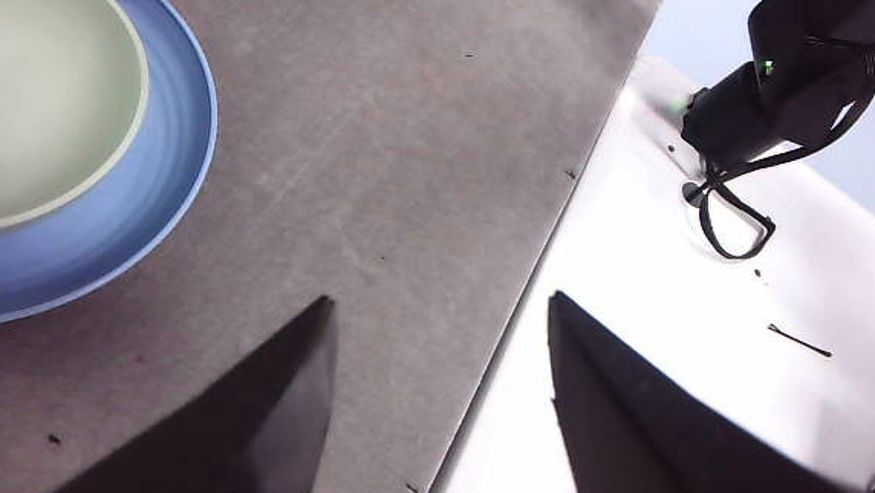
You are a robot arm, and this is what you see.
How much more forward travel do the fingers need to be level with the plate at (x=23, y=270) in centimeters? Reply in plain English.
The plate at (x=23, y=270): 14.8 centimetres.
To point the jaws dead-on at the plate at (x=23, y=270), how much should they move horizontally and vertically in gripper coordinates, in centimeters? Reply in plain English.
Go 17.5 centimetres to the left and 7.8 centimetres down.
